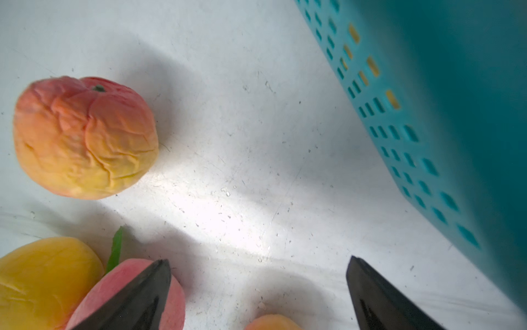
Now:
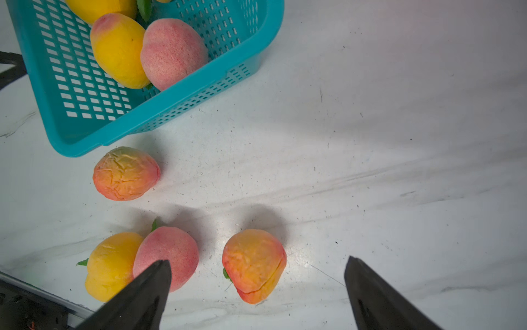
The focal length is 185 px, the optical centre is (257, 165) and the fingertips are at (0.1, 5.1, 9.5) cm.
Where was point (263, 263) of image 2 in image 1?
out of view
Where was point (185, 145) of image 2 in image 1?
[215, 133]
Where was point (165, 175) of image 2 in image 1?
[160, 168]
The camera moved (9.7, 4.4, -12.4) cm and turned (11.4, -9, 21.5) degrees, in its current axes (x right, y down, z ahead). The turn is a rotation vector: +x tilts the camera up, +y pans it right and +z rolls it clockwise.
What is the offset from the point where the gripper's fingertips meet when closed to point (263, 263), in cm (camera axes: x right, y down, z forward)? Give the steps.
Same point in image 1: out of view, so can't triangulate
Estimated depth ≈ 19.7 cm
Right of the camera ≈ 0.6 cm
Down from the camera ≈ 9.7 cm
Offset = (right, down, depth) - fingertips = (0.6, 9.7, 19.7) - (0.1, 5.1, 9.5) = (0.5, 4.6, 10.2) cm
Between the fingers? no
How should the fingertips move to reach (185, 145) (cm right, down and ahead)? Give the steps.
Same point in image 1: (215, 133)
Lens distortion: small
Without the rotation = (215, 133) rotated by (-11.4, 9, -21.5) degrees = (243, 181)
Shift in x = 243 - 185 = 58 px
Pixels from centre = 243 - 257 = -14 px
Depth = (focal length · move right - pixels from centre · move ahead) / shift = (185 · 9.7 - (-14) · (-12.4)) / 58 = (1794.5 - 173.6) / 58 = 1620.9 / 58 = 27.9 cm
Right of the camera ≈ -11.0 cm
Down from the camera ≈ -2.8 cm
Offset = (right, down, depth) - fingertips = (-11.0, -2.8, 27.9) - (0.1, 5.1, 9.5) = (-11.1, -7.9, 18.4) cm
Between the fingers? no
